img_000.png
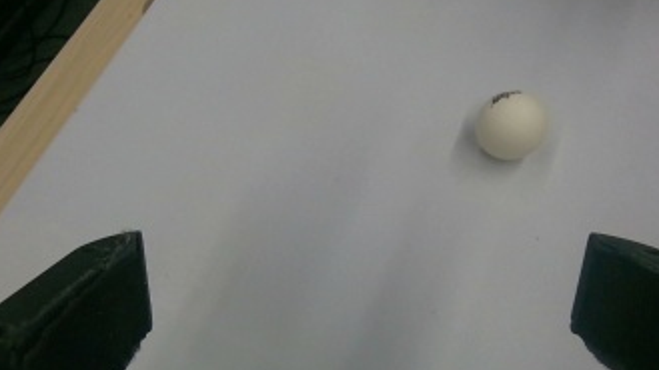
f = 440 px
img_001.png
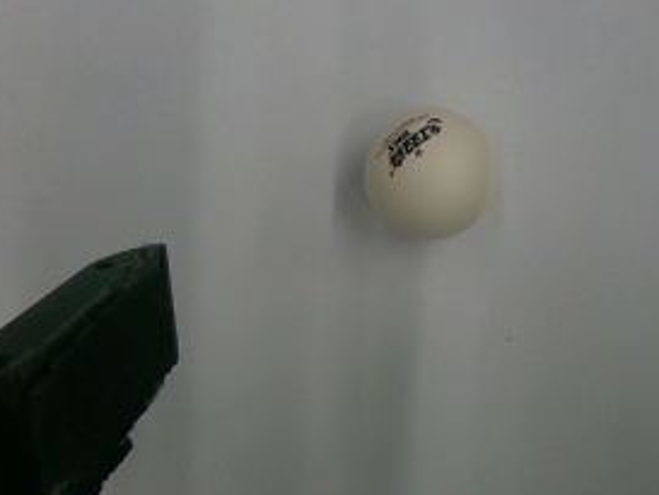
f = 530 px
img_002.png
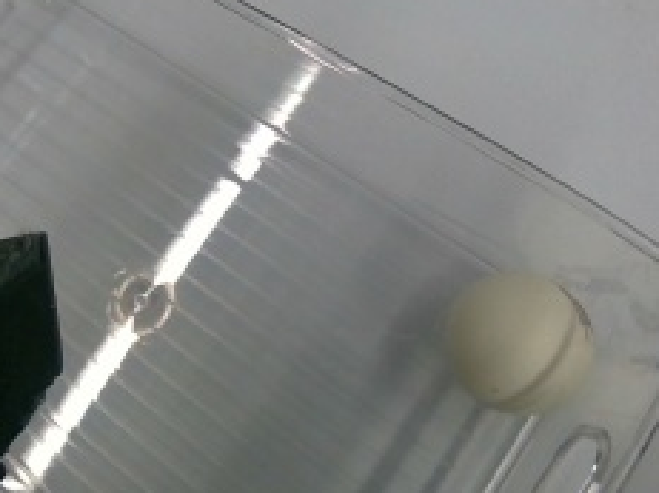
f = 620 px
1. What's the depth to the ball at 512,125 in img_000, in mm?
about 241mm
